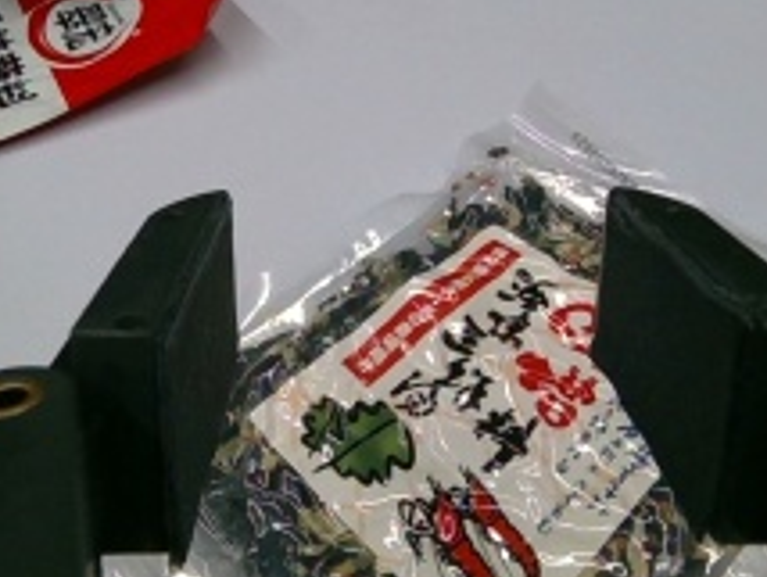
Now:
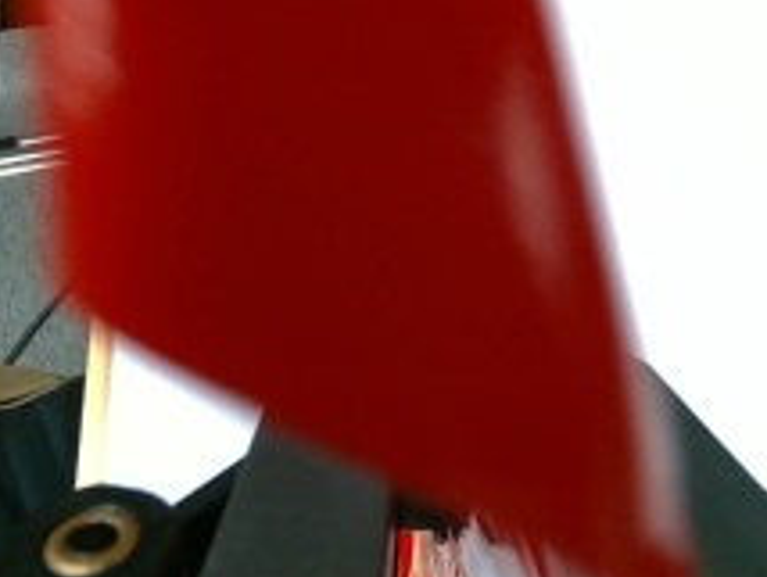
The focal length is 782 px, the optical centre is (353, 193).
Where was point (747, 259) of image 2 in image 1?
[297, 100]
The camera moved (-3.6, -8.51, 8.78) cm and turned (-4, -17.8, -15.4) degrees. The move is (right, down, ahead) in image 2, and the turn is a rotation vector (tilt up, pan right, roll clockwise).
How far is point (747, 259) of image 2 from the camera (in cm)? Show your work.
Match in image 1: (297, 100)
Lens distortion: small
Without the rotation = (297, 100) rotated by (4, 17.8, 15.4) degrees = (578, 62)
Shift in y = 62 - 259 = -197 px
Pixels from centre = 62 - 193 = -131 px
Depth = (focal length × move down - pixels from centre × move ahead) / shift = (782 × (-8.51) - (-131) × 8.78) / (-197) = (-6654.82 - (-1150.18)) / (-197) = -5504.64 / (-197) = 27.9 cm
